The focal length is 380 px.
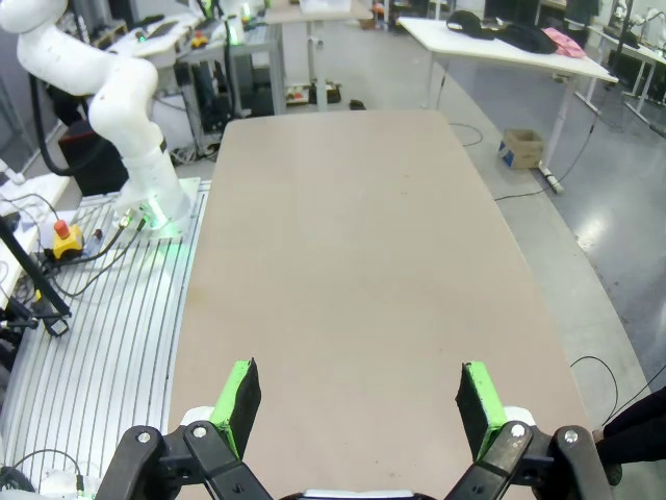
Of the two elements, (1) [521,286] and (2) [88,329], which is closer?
(1) [521,286]

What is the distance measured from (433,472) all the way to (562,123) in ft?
7.662

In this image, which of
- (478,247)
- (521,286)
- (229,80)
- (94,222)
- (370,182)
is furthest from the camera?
(229,80)

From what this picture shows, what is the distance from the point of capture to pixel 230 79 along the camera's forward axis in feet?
7.003

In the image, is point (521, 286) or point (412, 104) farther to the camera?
point (412, 104)

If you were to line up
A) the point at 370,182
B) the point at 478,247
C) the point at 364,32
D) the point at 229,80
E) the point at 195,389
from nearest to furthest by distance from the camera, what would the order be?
the point at 195,389 → the point at 478,247 → the point at 370,182 → the point at 229,80 → the point at 364,32

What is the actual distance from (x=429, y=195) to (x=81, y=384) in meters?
0.830

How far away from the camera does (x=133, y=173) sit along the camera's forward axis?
0.810 m

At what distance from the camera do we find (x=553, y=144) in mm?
2099

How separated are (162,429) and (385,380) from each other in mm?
408

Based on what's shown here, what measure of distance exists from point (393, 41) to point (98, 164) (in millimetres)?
4225

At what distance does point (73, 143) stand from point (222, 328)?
7.233 ft

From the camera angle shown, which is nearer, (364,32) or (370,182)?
(370,182)

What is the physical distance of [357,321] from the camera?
563mm

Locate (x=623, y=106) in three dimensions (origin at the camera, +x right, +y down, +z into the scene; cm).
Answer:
(376.0, -203.7, 347.1)

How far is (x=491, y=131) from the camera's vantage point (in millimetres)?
2746

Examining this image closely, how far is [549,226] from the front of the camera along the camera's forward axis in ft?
6.589

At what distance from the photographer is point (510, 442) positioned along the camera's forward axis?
85 millimetres

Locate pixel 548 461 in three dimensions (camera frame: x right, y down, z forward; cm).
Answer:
(5.8, 5.3, 7.9)

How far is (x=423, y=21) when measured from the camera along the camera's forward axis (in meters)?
1.844

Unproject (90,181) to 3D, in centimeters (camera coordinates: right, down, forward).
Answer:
(-165.4, -56.3, 213.3)

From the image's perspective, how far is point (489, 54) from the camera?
147.6cm

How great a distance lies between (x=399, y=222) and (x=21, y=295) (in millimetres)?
961
